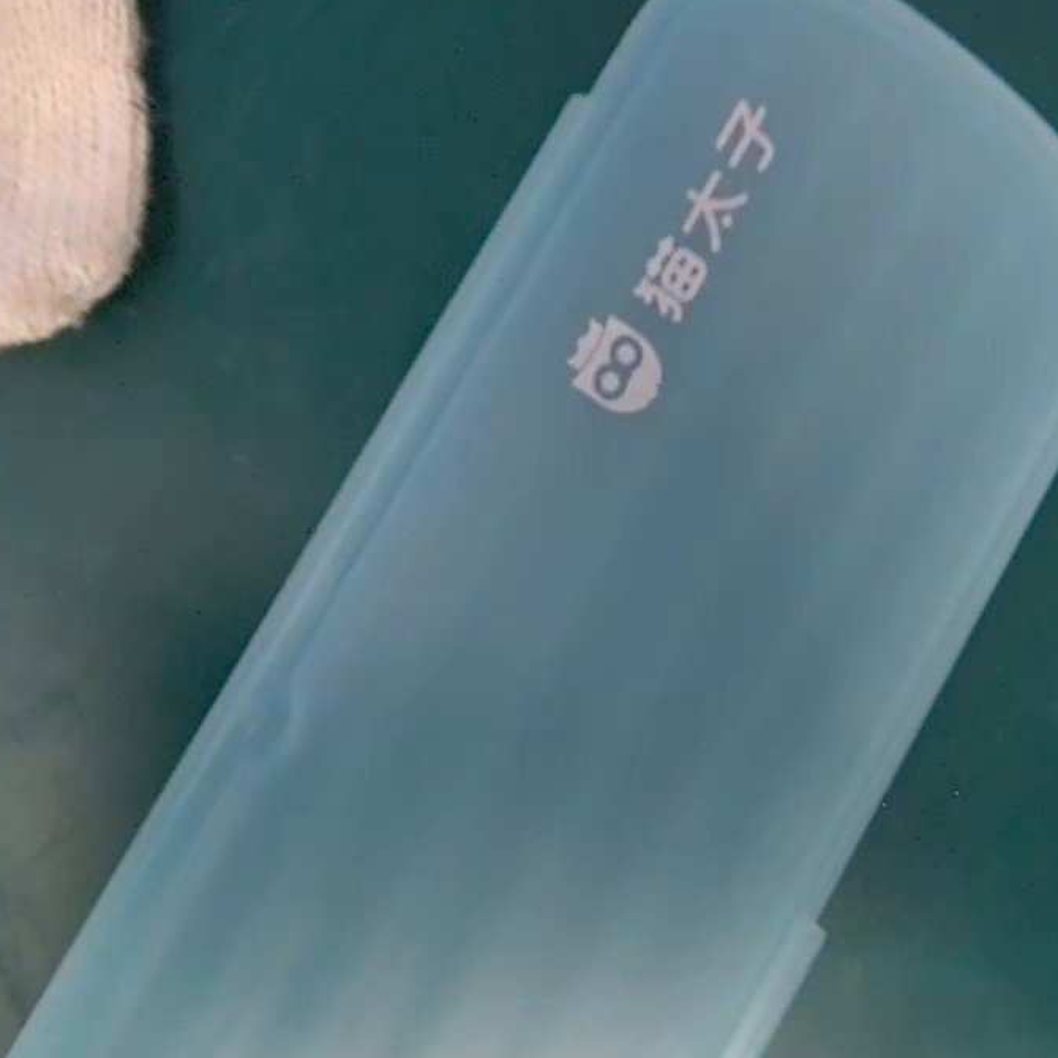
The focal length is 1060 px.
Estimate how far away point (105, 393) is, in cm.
13.0
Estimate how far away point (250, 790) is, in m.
0.122
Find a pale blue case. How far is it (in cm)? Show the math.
Pixel: (414, 1001)
Endpoints: (285, 586), (821, 902)
Size in the image = √((821 - 285)² + (902 - 586)²) = 622 px
Real size ≈ 7.4 cm
Depth = focal length · real size / size in the image = 1060 · 7.4 / 622 = 12.6 cm
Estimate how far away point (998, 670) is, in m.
0.146
